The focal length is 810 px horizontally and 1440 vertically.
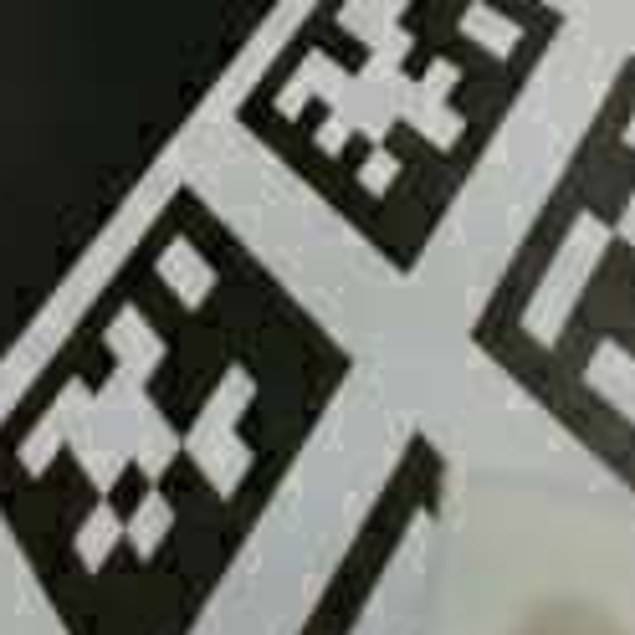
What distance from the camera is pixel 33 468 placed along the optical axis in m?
0.145

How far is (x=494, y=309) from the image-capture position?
13.2cm

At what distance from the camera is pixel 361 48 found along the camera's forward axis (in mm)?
169

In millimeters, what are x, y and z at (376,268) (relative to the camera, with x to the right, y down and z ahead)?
(10, -5, 143)

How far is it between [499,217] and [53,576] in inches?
3.21

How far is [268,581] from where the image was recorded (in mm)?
122

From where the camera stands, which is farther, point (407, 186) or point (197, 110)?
point (197, 110)

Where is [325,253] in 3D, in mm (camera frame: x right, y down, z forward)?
(1, -7, 148)

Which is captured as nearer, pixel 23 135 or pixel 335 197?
pixel 335 197

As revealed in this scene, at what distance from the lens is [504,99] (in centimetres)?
15.2

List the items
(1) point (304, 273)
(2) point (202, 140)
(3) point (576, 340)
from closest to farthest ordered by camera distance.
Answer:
(3) point (576, 340) → (1) point (304, 273) → (2) point (202, 140)

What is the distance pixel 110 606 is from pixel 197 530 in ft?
0.048

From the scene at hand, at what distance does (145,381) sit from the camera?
14.6 cm

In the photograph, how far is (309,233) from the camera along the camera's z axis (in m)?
0.151

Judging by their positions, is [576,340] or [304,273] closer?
[576,340]

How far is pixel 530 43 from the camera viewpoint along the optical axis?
0.157 metres

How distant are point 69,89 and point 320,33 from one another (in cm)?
5.7

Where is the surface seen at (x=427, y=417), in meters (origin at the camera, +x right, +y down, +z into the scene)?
(0.017, 0.009, 0.127)

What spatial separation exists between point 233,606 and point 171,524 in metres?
0.015

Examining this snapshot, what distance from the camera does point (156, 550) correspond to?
0.428ft

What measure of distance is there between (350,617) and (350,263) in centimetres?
4.2

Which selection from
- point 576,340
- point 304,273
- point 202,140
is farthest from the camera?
point 202,140
